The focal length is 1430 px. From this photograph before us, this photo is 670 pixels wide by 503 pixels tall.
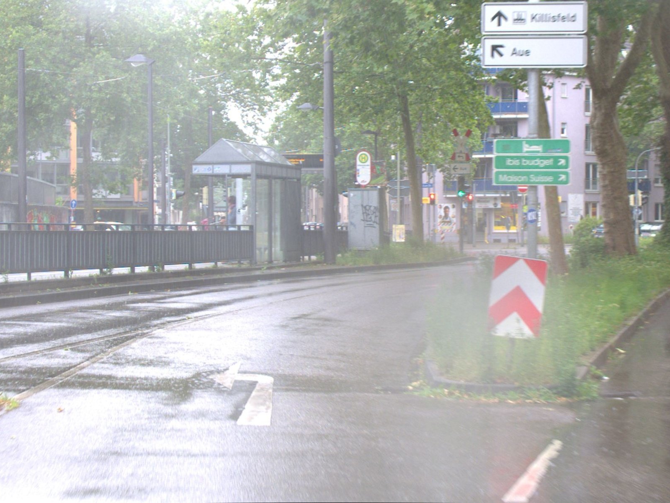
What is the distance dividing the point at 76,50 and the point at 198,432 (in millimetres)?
56304

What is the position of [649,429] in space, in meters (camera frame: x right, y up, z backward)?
(2.90, -1.62, -13.26)

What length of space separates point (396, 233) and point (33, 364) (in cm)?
423

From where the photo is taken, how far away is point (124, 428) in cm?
1068

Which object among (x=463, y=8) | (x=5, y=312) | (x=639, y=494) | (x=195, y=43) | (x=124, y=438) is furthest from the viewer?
(x=195, y=43)

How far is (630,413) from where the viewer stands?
13.3 metres

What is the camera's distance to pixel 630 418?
13283 mm

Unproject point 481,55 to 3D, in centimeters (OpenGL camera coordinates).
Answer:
(192, 256, -1887)

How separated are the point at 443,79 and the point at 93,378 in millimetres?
7178

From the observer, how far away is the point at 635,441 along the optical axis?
13.3 m

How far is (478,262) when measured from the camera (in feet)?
44.6

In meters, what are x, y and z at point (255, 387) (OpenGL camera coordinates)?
(-0.76, -1.29, -13.71)

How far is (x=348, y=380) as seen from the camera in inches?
536

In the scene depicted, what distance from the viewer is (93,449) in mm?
9684

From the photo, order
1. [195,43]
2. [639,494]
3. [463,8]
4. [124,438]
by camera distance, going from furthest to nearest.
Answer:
[195,43] > [463,8] > [639,494] > [124,438]

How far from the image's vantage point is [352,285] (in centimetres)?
1375

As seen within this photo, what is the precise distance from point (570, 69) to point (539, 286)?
5.94 m

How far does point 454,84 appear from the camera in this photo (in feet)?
62.1

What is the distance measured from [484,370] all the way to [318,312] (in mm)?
1688

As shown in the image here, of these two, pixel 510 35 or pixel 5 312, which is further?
pixel 5 312

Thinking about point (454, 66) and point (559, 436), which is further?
point (454, 66)

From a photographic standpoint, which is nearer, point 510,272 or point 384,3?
point 510,272

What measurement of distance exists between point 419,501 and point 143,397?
9.15 feet
